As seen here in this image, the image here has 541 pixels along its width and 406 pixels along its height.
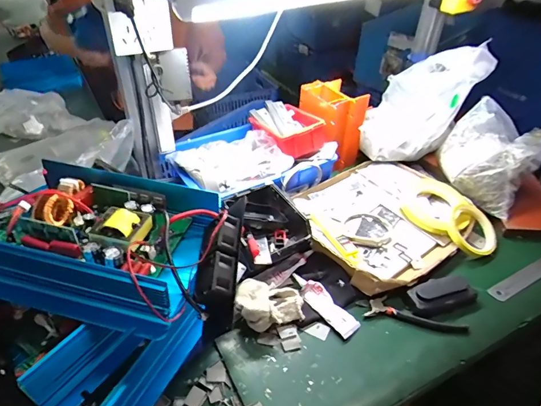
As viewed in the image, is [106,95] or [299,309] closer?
[299,309]

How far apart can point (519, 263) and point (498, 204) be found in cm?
10.8

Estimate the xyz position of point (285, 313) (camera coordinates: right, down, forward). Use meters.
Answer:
(0.021, 0.160, 0.541)

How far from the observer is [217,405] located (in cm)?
45.4

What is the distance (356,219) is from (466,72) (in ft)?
1.13

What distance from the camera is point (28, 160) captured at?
0.77m

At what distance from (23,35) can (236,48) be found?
85.1 cm

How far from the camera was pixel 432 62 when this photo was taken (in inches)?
30.76

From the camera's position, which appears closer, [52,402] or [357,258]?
[52,402]

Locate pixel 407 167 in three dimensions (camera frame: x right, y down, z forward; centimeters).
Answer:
(28.0, -7.2, 79.6)

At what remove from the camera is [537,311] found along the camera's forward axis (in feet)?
1.80

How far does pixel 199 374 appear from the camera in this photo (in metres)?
0.48

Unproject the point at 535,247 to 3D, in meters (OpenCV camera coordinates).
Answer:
(0.439, 0.074, 0.650)

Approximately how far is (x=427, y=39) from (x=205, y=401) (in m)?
0.88

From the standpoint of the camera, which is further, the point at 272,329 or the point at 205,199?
the point at 272,329

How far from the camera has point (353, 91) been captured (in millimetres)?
2085

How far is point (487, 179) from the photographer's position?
0.70m

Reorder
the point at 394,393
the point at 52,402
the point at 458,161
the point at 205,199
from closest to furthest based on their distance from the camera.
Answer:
1. the point at 52,402
2. the point at 205,199
3. the point at 394,393
4. the point at 458,161

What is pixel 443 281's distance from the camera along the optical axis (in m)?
0.58

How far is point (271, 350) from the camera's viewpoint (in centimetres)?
51.1

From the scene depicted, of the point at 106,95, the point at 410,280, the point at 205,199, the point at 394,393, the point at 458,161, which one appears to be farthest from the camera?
the point at 106,95

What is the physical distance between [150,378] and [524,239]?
0.63 meters

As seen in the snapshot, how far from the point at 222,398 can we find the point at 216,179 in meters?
0.35
